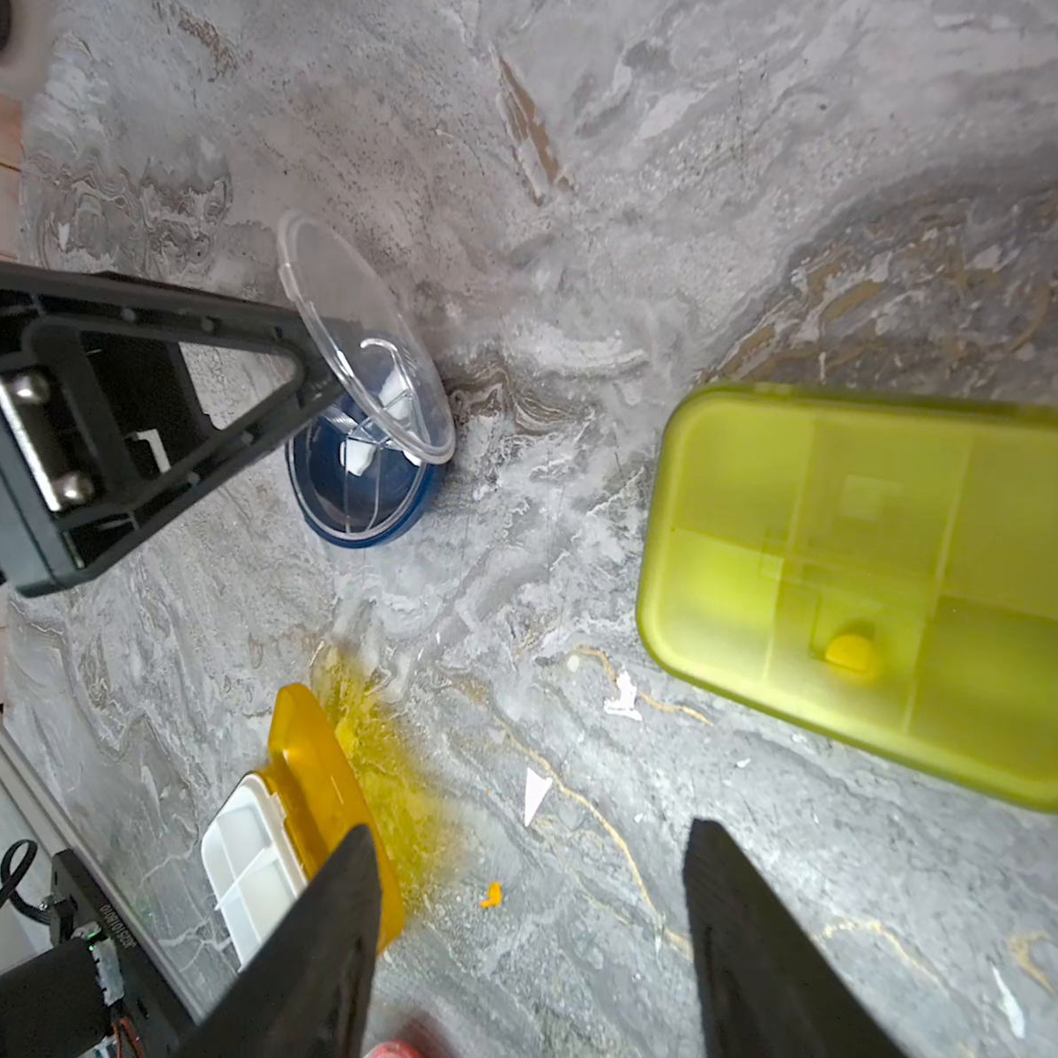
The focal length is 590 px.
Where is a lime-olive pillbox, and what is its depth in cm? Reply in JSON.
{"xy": [918, 585], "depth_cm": 11.8}
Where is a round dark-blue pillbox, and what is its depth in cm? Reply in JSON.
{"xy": [362, 486], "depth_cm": 22.1}
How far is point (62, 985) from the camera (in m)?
0.35
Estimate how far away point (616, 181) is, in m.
0.18
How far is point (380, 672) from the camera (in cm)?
24.2
